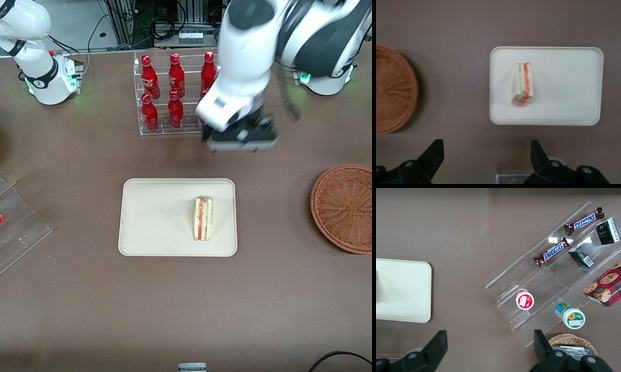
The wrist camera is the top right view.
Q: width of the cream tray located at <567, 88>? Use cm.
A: Approximately 26.8 centimetres
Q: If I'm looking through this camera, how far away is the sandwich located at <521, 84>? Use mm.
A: Approximately 437 millimetres
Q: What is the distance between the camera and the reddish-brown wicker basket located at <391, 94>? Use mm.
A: Approximately 513 millimetres
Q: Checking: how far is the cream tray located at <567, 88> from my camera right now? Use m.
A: Approximately 0.508 metres
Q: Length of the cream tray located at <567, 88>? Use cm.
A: Approximately 38.5 centimetres
